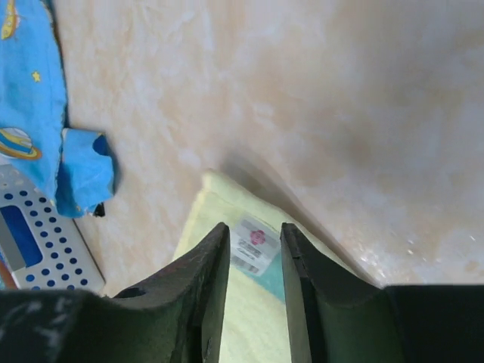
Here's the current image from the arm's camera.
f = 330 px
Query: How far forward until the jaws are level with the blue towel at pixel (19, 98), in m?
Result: 0.232 m
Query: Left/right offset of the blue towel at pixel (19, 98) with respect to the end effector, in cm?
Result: 27.7 cm to the left
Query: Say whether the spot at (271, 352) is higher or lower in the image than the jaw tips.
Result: lower
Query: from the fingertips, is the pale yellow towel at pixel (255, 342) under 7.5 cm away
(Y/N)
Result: N
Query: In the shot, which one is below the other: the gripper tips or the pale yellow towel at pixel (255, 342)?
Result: the pale yellow towel at pixel (255, 342)
